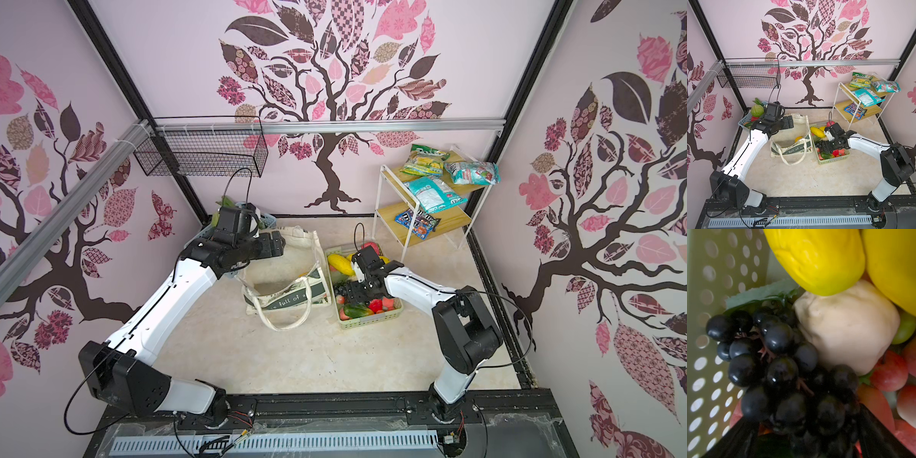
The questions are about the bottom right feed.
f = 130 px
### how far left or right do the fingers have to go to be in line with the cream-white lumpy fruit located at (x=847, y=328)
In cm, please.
right 2.5

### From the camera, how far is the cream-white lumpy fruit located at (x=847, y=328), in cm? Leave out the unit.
7.7

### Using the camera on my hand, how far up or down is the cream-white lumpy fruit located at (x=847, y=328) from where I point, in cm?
up 5.8

